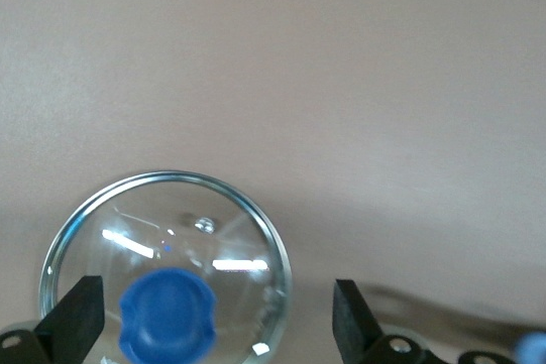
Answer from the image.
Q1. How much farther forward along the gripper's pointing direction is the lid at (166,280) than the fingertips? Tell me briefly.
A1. 2.4 in forward.

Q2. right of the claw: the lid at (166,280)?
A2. No.

